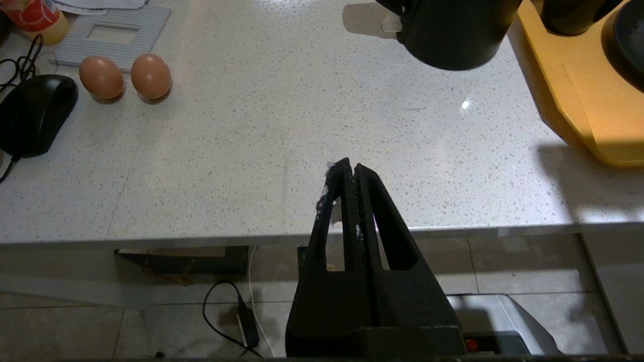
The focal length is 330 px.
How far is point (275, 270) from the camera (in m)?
1.19
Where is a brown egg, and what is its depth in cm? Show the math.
Location: (99, 73)
Edge pixels: (101, 56), (101, 98)
Size in the image = 98 - 56 = 42 px
Actual size ≈ 5.2 cm
Depth = focal length × actual size / size in the image = 330 × 5.2 / 42 = 40.9 cm
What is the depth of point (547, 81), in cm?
38.7
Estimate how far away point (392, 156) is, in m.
0.38
